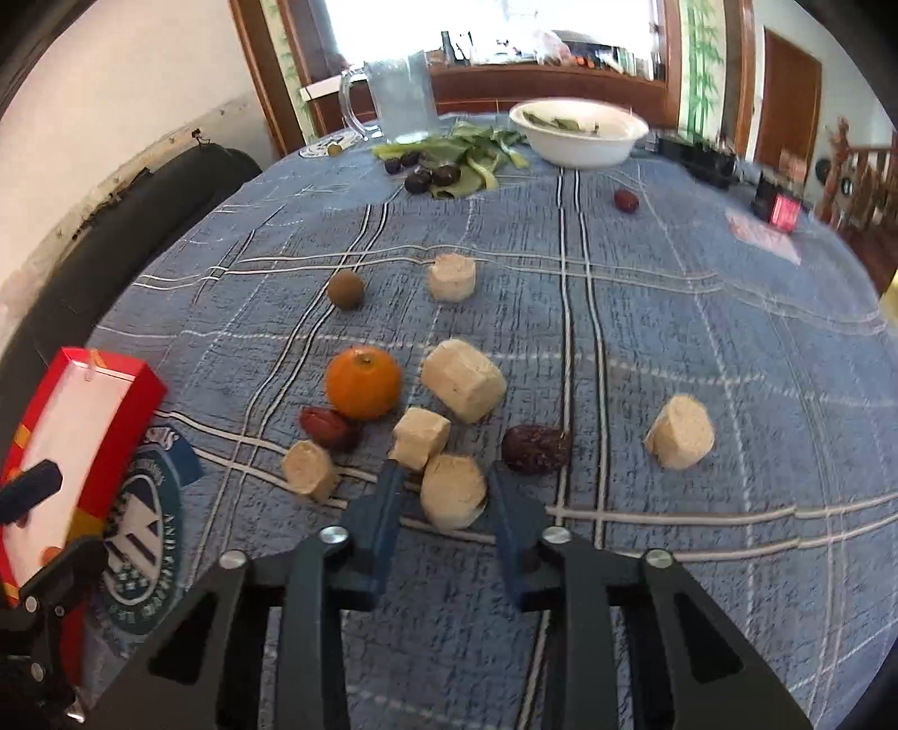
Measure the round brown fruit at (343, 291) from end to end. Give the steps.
Actual span ≈ 2.2 cm
Edge pixels: (332, 303), (359, 276)
Span in pixels = √((359 − 332)² + (303 − 276)²) = 38 px
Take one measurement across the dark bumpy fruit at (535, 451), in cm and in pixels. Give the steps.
Actual span ≈ 1.8 cm
Edge pixels: (535, 424), (535, 474)
Span in pixels = 474 − 424 = 50 px
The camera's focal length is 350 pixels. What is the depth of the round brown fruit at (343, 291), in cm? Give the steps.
Distance = focal length × actual span ÷ span in pixels = 350 × 2.2 ÷ 38 = 20.3 cm
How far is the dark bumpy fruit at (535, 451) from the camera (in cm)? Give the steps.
Distance = focal length × actual span ÷ span in pixels = 350 × 1.8 ÷ 50 = 12.6 cm
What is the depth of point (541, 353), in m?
0.159
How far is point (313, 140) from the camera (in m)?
1.182
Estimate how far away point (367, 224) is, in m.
0.263
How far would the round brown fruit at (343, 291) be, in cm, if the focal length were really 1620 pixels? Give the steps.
Distance = focal length × actual span ÷ span in pixels = 1620 × 2.2 ÷ 38 = 93.8 cm
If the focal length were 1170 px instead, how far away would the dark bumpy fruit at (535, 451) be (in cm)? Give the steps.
Distance = focal length × actual span ÷ span in pixels = 1170 × 1.8 ÷ 50 = 42.1 cm
